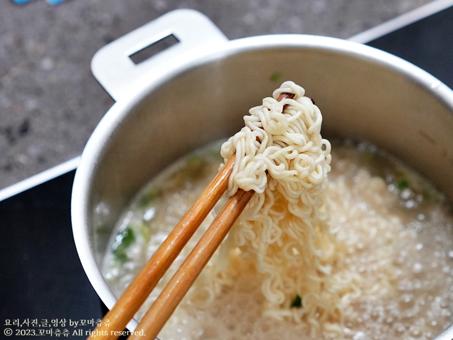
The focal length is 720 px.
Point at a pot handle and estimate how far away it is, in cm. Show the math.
Position in the image: (157, 64)
Opposite edges: (96, 78), (211, 22)
Span in the image = √((211 - 96)² + (78 - 22)²) = 128 px
Physical span ≈ 5.5 cm
Distance from the camera = focal length · physical span / span in the image = 720 · 5.5 / 128 = 30.9 cm
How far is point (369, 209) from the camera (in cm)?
31.4
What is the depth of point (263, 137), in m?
0.251
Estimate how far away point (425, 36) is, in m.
0.347
